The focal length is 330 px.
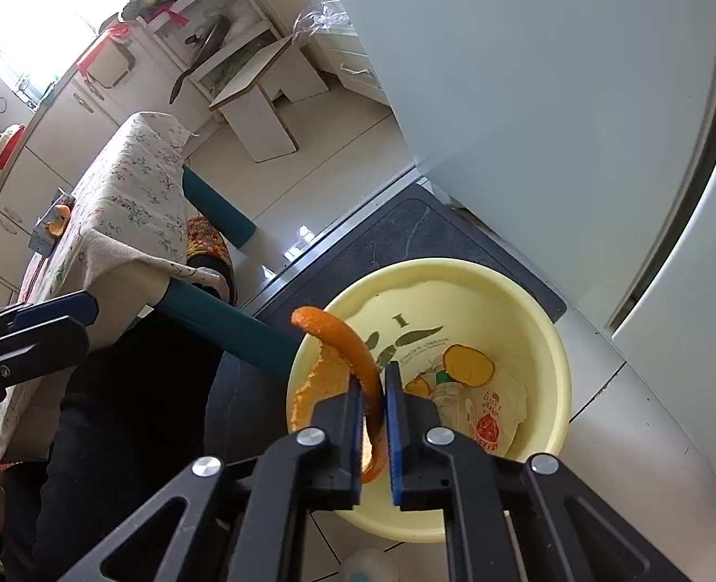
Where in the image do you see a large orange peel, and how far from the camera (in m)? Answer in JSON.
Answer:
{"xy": [344, 346], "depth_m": 0.104}

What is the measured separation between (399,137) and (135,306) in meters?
0.689

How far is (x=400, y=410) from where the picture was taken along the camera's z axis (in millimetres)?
92

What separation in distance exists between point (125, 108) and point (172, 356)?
131.5 cm

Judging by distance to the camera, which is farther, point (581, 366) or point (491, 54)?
point (581, 366)

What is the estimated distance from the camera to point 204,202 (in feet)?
2.286

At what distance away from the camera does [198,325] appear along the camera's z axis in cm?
34.7

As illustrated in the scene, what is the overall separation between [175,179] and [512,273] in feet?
1.818

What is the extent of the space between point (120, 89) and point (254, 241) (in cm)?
103.3

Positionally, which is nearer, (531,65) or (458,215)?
(531,65)

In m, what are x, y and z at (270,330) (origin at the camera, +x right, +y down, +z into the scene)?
(-0.122, 0.055, 0.453)

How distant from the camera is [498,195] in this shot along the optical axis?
34.9 centimetres

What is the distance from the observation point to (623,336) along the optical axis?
27.2 centimetres

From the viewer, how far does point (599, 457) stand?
0.320 meters

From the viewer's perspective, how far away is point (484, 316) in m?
0.304

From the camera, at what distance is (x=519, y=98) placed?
7.83 inches

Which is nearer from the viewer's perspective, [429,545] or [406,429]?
[406,429]

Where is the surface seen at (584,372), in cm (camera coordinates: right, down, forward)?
(31.7, 11.5, 37.9)
